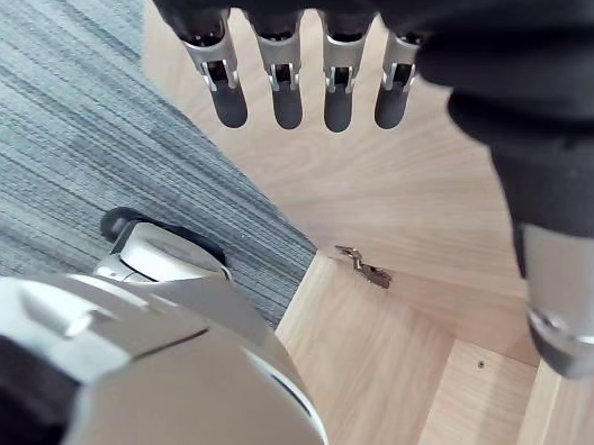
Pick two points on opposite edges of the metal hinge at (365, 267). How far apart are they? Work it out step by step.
Actual span ≈ 10.5 cm
Edges: (336, 245), (388, 285)
Apparent span = √((388 - 336)² + (285 - 245)²) = 66 px
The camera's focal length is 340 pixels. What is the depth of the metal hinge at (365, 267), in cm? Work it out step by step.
Distance = focal length × actual span / apparent span = 340 × 10.5 / 66 = 54.1 cm
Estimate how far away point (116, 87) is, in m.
0.542
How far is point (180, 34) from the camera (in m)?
0.094
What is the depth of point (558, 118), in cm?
4.2
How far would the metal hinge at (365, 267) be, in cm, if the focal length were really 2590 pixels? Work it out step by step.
Distance = focal length × actual span / apparent span = 2590 × 10.5 / 66 = 412.0 cm
